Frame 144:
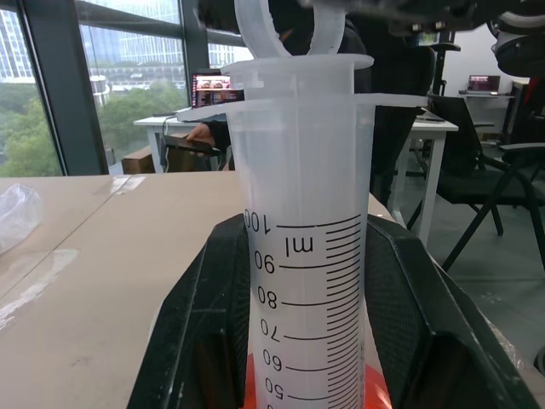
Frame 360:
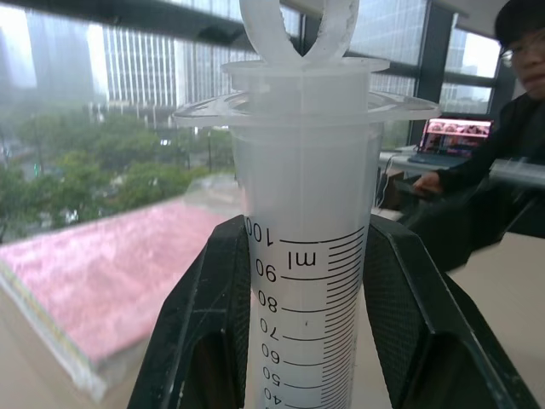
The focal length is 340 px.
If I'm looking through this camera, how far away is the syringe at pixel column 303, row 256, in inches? 3.0 in
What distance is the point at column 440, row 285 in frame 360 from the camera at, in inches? 2.5 in
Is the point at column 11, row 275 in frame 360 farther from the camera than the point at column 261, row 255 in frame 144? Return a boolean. true
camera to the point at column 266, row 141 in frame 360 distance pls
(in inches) 2.8 in
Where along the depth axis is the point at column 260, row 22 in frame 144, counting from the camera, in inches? 3.0 in
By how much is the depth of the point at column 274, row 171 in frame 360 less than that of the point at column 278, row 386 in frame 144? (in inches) 0.9 in
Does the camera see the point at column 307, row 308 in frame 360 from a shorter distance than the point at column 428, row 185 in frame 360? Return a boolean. true
